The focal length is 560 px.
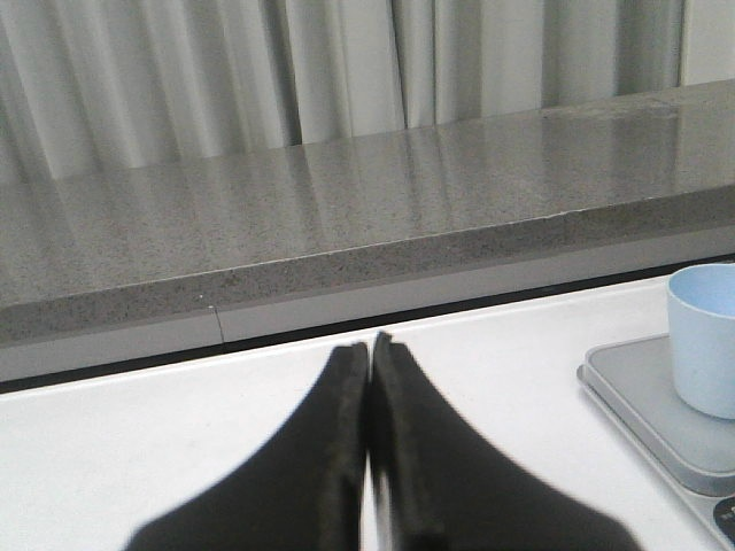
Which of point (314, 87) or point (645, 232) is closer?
point (645, 232)

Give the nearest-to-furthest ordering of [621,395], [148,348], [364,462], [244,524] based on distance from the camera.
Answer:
[244,524], [364,462], [621,395], [148,348]

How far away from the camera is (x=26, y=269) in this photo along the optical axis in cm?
62.6

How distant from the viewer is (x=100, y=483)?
0.436 meters

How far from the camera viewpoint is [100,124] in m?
1.106

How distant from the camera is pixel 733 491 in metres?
0.323

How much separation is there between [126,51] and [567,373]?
96.6 cm

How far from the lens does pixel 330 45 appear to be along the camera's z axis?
3.659 ft

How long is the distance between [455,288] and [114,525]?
1.231 feet

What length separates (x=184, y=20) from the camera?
103.0 centimetres

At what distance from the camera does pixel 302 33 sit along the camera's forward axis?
3.532ft

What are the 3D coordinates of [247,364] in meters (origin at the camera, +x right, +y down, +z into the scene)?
(-0.121, 0.114, 0.563)

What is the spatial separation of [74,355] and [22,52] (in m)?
0.717

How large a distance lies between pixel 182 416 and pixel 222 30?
82.7cm

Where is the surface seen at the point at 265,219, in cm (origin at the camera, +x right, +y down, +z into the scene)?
(-12.5, -3.7, 68.8)

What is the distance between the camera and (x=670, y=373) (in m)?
0.411

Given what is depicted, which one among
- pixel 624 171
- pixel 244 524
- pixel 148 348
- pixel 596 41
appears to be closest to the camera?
pixel 244 524

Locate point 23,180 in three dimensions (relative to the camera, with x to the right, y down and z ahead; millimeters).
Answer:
(-685, -138, 1129)

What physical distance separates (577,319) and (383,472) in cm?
51.8

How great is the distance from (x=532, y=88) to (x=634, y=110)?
0.725 feet

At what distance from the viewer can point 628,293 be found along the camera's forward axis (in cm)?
60.6

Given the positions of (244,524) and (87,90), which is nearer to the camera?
(244,524)

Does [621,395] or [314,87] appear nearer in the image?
[621,395]
